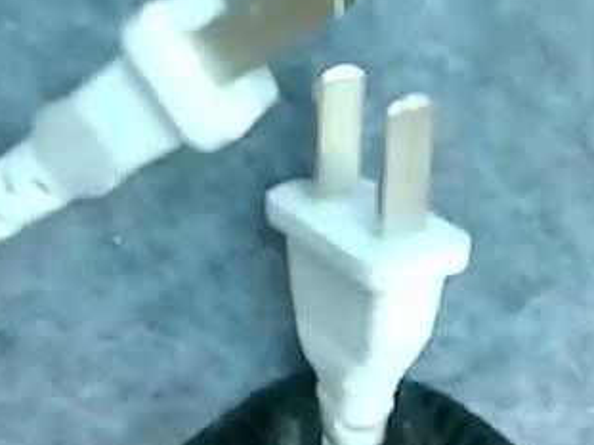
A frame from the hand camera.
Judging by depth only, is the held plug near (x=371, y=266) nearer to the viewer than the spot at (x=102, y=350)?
yes
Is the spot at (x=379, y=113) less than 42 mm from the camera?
no
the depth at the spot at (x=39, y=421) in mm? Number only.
118
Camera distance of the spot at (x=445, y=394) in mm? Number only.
112
